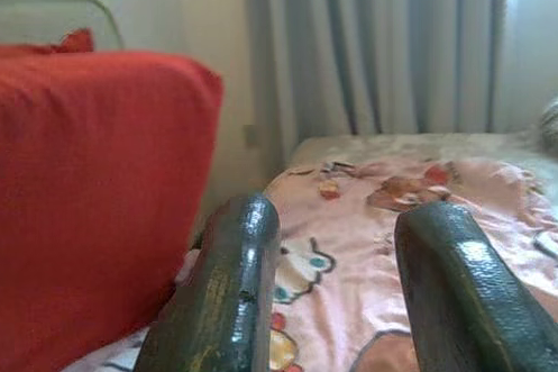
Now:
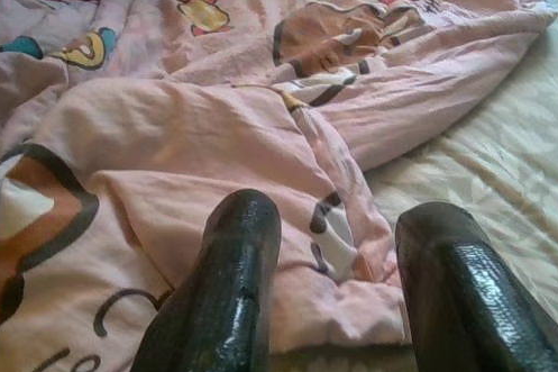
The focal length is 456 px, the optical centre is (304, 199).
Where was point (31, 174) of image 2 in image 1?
out of view
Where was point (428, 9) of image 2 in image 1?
hidden
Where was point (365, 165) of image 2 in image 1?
out of view
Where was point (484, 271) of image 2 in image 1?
on the gripper
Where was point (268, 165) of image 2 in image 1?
out of view
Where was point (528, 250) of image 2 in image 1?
out of view
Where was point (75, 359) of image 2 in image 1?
out of view
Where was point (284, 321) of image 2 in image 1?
out of view
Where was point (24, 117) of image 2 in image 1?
out of view
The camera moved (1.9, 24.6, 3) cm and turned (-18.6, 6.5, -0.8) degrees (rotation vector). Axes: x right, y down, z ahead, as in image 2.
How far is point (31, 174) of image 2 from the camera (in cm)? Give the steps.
Same point in image 1: out of view, so can't triangulate
Estimated depth: about 27.7 cm
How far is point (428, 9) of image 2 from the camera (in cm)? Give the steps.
Same point in image 1: hidden, so can't triangulate
Estimated depth: about 63.4 cm
